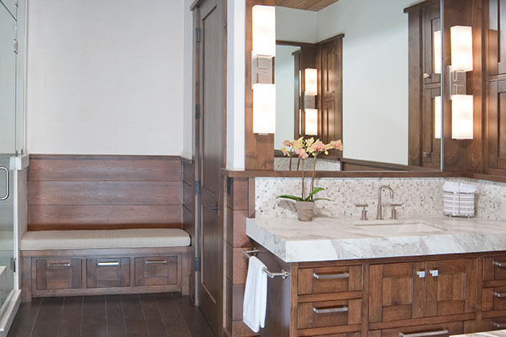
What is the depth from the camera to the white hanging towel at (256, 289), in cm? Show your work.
Edge pixels: (257, 258), (253, 332)
Actual size parallel to the image plane ~ 36.3 cm
Size in the image = sqrt((257 - 253)**2 + (332 - 258)**2) = 74 px
Focal length ~ 570 px
Depth = focal length * actual size / size in the image = 570 * 36.3 / 74 = 279.6 cm
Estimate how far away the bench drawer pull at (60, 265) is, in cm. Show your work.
Edge pixels: (46, 265), (71, 265)
Actual size parallel to the image plane ~ 18.6 cm
Size in the image = 71 - 46 = 25 px
Depth = focal length * actual size / size in the image = 570 * 18.6 / 25 = 424.1 cm
